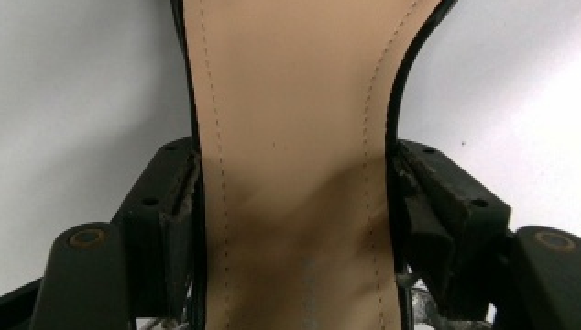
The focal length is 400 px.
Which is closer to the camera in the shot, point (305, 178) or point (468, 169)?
point (305, 178)

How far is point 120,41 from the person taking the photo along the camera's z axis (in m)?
0.112

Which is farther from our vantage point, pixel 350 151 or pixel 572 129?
pixel 572 129

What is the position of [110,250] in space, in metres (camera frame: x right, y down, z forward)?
(-0.029, 0.014, 0.062)

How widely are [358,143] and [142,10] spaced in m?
0.073

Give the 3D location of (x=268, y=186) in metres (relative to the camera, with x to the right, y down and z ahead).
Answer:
(-0.005, 0.005, 0.088)

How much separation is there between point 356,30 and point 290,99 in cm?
2.1

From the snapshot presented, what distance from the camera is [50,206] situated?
12.0cm

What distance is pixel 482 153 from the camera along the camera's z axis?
0.137 metres

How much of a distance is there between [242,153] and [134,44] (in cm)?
5.4

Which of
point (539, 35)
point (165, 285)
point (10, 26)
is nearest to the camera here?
point (165, 285)

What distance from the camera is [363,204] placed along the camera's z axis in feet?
0.297

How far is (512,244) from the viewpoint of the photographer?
0.071 metres

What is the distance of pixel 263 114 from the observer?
88mm

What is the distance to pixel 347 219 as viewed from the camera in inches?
3.55

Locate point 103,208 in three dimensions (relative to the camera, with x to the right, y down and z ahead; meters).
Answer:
(-0.059, 0.014, 0.123)

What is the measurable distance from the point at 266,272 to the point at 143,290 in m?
0.027

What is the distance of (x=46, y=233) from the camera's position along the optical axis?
0.122 meters

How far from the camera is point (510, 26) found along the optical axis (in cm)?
12.8

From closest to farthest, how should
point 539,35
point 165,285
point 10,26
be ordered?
point 165,285, point 10,26, point 539,35

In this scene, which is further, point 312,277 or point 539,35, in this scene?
point 539,35

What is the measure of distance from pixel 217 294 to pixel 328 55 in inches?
2.28

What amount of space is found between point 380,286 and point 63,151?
0.321ft
